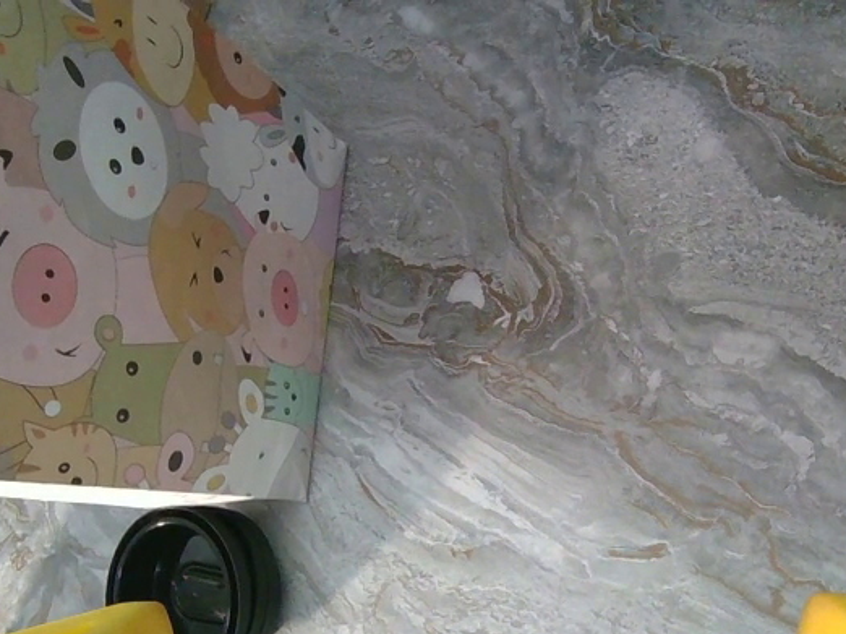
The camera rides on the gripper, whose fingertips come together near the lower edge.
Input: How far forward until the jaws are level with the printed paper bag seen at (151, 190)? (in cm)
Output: 17.8 centimetres.
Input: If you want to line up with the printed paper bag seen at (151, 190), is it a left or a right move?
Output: Left.
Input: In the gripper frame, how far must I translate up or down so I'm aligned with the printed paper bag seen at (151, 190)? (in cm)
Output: Up: 3.9 centimetres.
